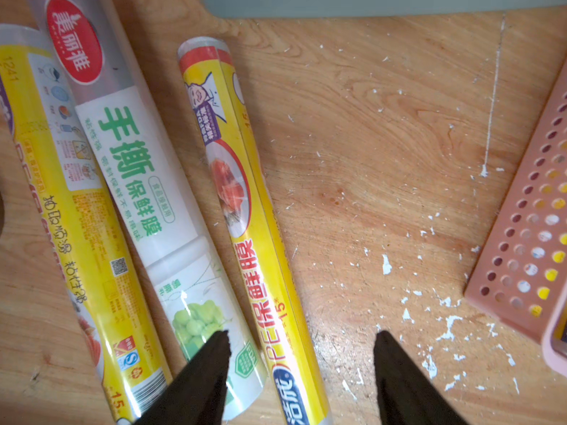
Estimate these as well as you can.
How far off is the spot at pixel [409, 94] from whoever took this picture?
A: 0.146 m
B: 0.230 m
=> B
Can you tell me which is farther away, the spot at pixel [436, 247] or the spot at pixel [186, 244]?
A: the spot at pixel [186, 244]
B: the spot at pixel [436, 247]
=> B
Estimate the true distance between the spot at pixel [549, 93] and the spot at pixel [186, 244].
A: 0.396 m
B: 3.209 m
C: 0.795 m
D: 1.597 m
=> A
Which of the spot at pixel [9, 370] and the spot at pixel [549, 93] is at the front, depth-wise?
A: the spot at pixel [549, 93]
B: the spot at pixel [9, 370]
=> B
Judging from the image, how far is the spot at pixel [409, 94] from the spot at pixel [436, 247]?
A: 0.084 m
B: 0.147 m
=> B
How far is the spot at pixel [9, 370] from the spot at pixel [355, 234]?
A: 0.574 m
B: 0.301 m
=> B
